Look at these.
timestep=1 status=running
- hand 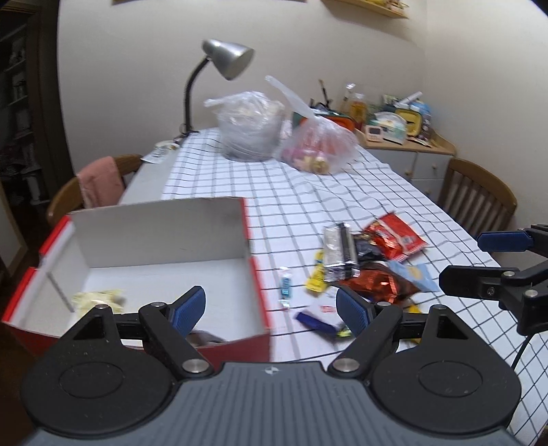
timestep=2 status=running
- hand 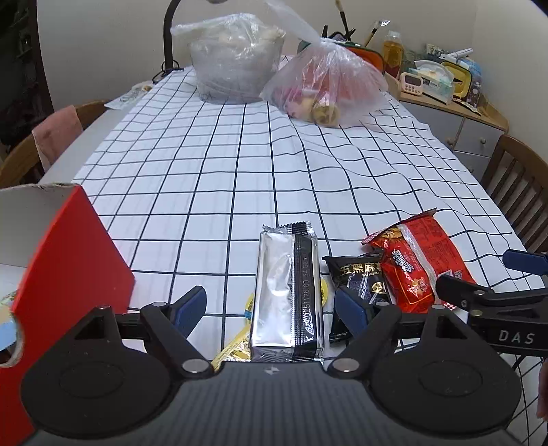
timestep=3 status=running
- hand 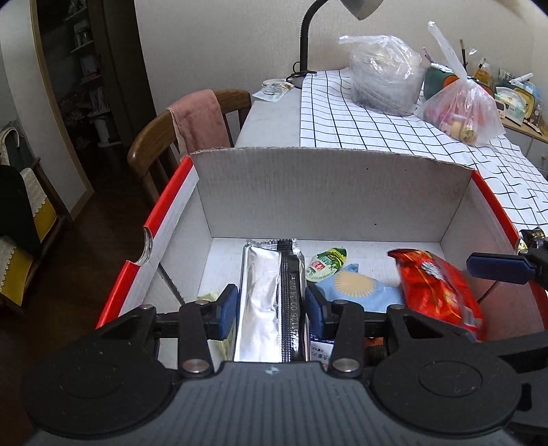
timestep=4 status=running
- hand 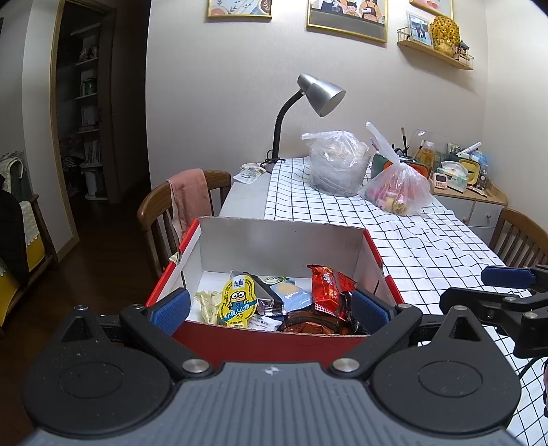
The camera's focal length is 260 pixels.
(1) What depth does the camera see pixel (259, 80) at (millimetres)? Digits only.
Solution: 994
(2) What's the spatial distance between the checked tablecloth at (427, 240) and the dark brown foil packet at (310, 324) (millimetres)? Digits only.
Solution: 487
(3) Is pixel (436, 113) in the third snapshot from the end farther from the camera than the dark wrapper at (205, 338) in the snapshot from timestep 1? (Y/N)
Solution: Y
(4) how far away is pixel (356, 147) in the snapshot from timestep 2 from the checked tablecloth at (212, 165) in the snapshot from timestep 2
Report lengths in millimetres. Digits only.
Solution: 225
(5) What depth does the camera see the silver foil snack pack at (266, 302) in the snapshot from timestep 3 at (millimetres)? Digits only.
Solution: 125
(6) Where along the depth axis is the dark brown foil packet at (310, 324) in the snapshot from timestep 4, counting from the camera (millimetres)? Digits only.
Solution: 288
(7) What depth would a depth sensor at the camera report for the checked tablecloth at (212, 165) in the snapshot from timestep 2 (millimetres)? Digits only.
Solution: 331
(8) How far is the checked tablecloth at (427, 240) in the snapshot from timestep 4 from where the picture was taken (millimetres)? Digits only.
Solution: 592
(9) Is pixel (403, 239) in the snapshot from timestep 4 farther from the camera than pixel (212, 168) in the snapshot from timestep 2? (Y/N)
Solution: Y
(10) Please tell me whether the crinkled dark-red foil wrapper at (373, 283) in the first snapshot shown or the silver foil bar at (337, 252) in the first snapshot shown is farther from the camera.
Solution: silver foil bar
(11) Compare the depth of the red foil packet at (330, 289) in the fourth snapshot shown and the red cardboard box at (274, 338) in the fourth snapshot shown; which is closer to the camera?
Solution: red cardboard box
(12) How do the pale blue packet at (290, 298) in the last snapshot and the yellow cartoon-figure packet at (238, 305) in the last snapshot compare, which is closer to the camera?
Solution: yellow cartoon-figure packet
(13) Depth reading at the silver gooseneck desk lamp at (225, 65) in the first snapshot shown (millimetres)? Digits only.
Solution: 677
